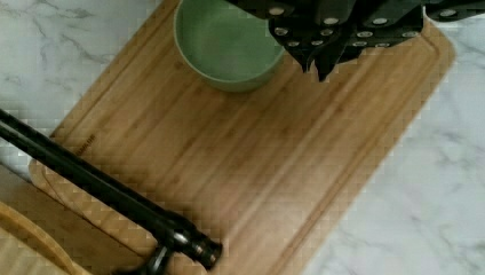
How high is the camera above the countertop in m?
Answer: 0.384
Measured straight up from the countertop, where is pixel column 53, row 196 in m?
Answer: 0.017
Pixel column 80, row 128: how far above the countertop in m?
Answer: 0.018
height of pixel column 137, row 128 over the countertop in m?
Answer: 0.016
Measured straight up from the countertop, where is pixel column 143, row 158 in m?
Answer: 0.015
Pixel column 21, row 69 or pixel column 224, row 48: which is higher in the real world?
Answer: pixel column 224, row 48
